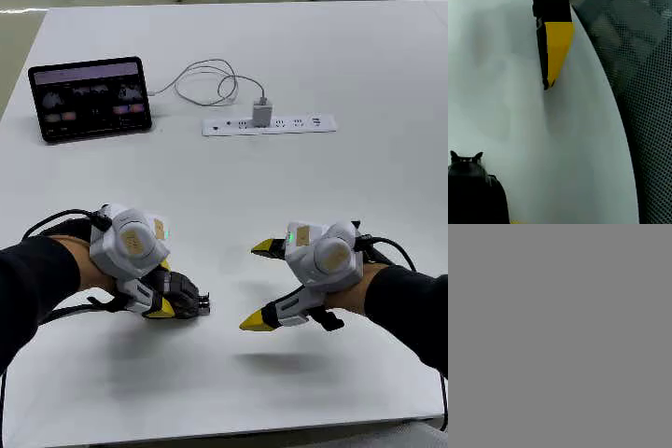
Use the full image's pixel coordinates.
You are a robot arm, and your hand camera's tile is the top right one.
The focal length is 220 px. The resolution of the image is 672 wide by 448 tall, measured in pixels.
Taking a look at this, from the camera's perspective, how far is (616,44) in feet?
1.081

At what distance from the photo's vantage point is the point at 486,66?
0.221 metres

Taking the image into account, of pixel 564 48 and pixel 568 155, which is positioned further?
pixel 568 155

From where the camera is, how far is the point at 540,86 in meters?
0.234

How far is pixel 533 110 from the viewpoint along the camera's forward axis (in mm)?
213

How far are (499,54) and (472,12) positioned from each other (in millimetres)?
91

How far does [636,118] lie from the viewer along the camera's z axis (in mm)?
283

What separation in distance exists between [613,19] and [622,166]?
0.227 metres

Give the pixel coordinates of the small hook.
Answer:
(465, 157)

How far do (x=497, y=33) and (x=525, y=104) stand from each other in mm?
106

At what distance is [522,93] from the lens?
8.65 inches

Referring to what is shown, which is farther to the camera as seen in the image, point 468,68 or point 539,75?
point 539,75

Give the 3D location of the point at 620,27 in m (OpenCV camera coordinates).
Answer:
(0.105, -0.126, 0.325)

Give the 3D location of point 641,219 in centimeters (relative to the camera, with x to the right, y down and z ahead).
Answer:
(10.4, 11.3, 22.1)

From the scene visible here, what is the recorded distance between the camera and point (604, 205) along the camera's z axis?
7.64 inches

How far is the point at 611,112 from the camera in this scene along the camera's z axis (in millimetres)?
255

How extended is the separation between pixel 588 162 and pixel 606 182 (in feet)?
0.094
